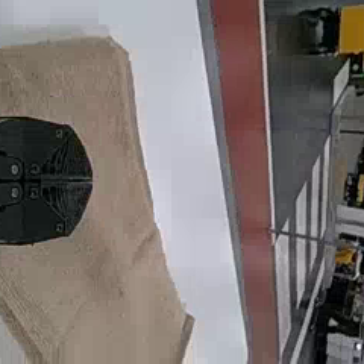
> camera to the spot at pixel (322, 267) distance pls
[A] 12.38 m
[B] 4.16 m
[C] 7.17 m
[C] 7.17 m
> When you look at this picture and think about how far things are from the camera, which would you say is nearer, the spot at pixel (363, 61) or the spot at pixel (316, 143)?
[A] the spot at pixel (316, 143)
[B] the spot at pixel (363, 61)
[A] the spot at pixel (316, 143)
> Which is the far one, the spot at pixel (328, 39) or the spot at pixel (233, 200)?
[A] the spot at pixel (328, 39)
[B] the spot at pixel (233, 200)
[A] the spot at pixel (328, 39)
